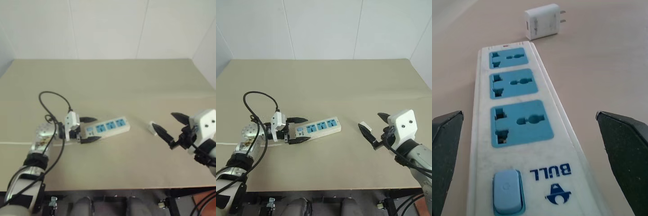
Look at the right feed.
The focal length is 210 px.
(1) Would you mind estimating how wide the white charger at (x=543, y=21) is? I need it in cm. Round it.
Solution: approximately 5 cm
